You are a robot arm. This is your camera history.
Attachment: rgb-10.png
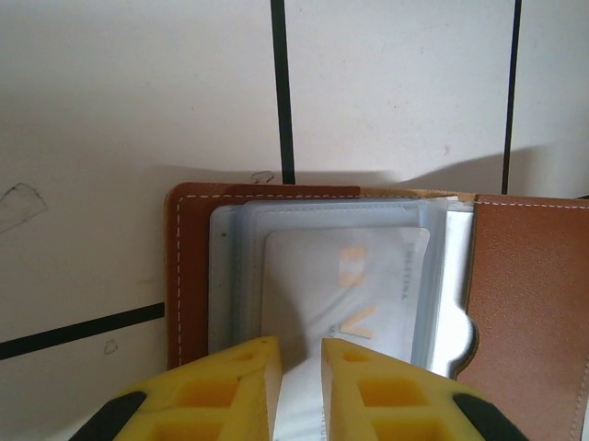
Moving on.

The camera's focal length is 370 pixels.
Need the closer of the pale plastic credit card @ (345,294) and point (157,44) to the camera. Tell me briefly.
Closer: point (157,44)
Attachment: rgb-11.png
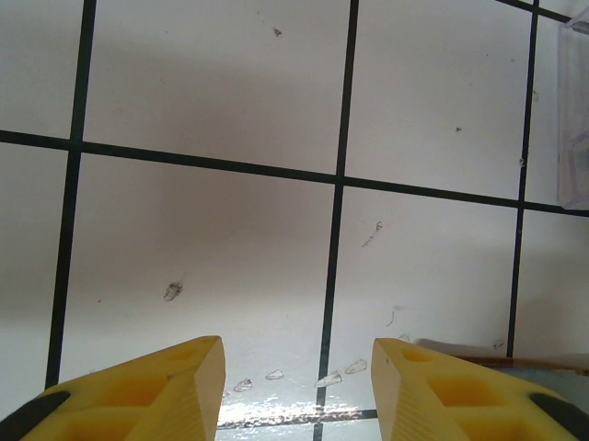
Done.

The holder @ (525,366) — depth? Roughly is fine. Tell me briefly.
Maybe 183 millimetres.
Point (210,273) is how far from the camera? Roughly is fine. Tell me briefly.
Estimated at 139 millimetres.
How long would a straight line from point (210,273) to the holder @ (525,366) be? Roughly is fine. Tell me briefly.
Around 165 millimetres, point to point.
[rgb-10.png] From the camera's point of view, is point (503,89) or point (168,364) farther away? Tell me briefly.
Farther: point (503,89)
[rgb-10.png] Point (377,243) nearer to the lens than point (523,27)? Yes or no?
yes
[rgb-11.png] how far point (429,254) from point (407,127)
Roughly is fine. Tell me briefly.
approx 59 millimetres
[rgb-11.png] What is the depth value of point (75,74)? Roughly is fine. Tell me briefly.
About 125 millimetres.
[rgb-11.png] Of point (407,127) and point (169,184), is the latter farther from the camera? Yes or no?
no
